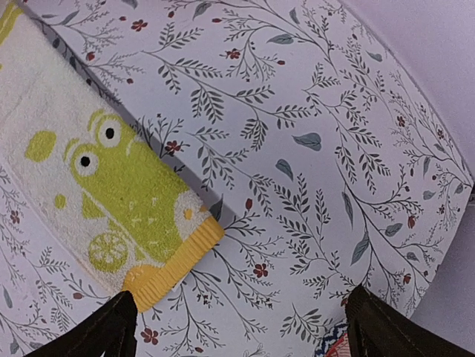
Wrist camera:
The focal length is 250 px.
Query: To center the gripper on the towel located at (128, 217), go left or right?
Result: left
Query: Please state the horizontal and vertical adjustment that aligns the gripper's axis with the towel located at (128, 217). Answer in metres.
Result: left 0.094 m, then down 0.027 m
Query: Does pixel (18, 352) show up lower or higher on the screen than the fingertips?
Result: lower
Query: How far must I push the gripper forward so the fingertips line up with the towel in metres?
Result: 0.102 m
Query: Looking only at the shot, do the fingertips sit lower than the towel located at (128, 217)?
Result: yes
